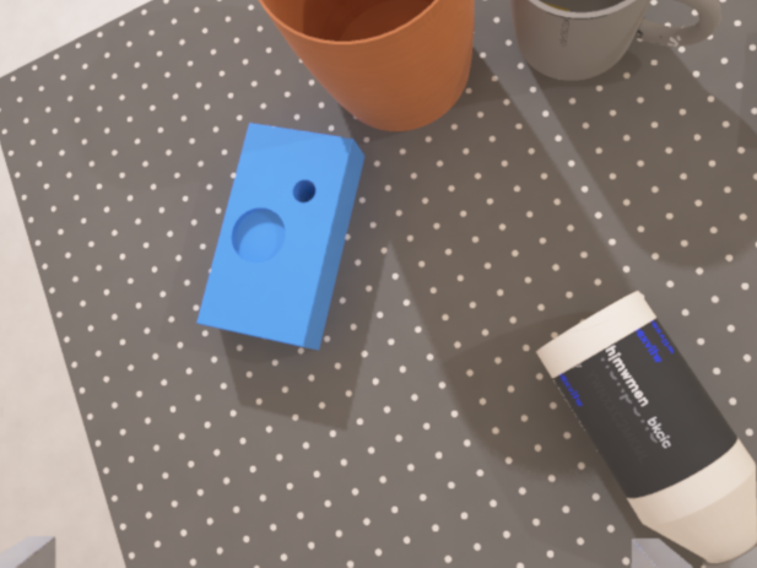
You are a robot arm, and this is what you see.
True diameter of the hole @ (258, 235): 3.1 centimeters
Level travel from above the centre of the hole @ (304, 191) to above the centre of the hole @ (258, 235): 3.5 centimeters
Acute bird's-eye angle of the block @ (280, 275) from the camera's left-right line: 77 deg
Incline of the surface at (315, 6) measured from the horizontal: 85 deg
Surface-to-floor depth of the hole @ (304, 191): 2.5 centimeters
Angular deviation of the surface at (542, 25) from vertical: 1 deg
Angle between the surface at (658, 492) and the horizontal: 37 deg
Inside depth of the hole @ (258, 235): 0.5 centimeters
